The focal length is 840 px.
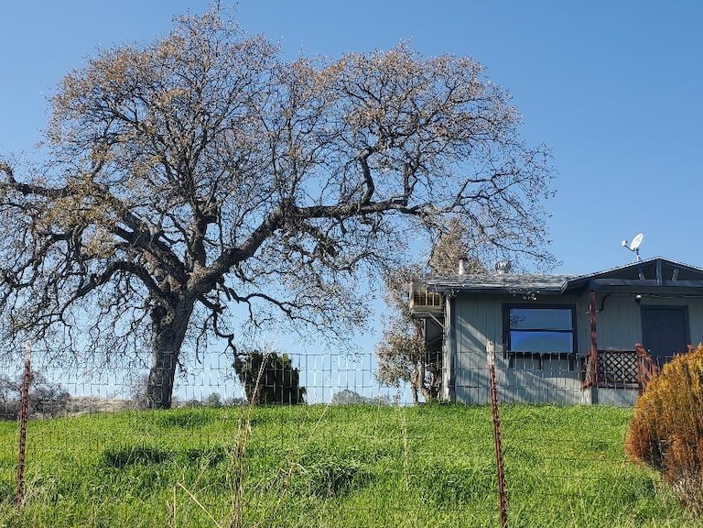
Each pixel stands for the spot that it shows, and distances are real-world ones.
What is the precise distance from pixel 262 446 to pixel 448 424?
442 centimetres

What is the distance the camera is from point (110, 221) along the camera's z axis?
847 inches

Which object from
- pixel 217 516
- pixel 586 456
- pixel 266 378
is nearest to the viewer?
pixel 217 516

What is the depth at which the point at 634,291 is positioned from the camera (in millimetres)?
22069

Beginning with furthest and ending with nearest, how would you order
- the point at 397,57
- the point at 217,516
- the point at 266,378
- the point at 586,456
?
1. the point at 397,57
2. the point at 266,378
3. the point at 586,456
4. the point at 217,516

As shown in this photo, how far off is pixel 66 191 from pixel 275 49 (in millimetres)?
6983

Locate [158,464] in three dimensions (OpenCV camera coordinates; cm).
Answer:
(-266, 276, 1148)

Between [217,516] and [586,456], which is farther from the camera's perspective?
[586,456]

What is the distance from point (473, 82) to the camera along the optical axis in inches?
933

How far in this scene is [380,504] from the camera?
9.39 metres

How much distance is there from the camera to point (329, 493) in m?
9.77

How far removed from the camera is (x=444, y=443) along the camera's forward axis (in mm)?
13213

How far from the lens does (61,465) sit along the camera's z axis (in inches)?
443

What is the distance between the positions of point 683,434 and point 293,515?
475 cm

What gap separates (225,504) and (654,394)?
5511 mm

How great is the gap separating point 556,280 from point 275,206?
8.35 metres

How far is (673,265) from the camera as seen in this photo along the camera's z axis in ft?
71.3

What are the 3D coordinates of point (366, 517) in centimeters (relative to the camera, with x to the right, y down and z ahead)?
(16, 265, 876)

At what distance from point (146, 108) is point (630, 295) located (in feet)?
46.4

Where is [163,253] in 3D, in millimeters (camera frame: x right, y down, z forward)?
(-5449, -306, 24104)

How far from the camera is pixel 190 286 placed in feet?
78.1

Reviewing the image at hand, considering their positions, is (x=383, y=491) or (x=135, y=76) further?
(x=135, y=76)
